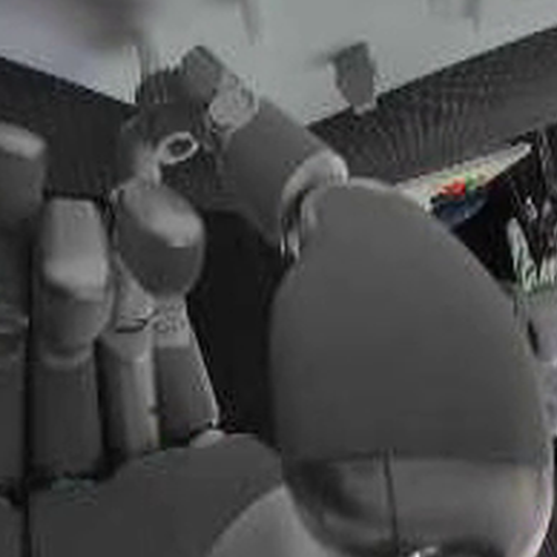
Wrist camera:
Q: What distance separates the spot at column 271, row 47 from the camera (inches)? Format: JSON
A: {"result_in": 6.1}
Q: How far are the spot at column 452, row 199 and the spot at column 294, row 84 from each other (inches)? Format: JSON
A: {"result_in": 73.2}
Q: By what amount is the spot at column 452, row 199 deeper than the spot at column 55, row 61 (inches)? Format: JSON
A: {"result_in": 67.5}
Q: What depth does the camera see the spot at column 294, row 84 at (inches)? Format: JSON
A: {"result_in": 7.8}
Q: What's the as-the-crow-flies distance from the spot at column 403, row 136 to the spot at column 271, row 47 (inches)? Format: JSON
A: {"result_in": 10.1}
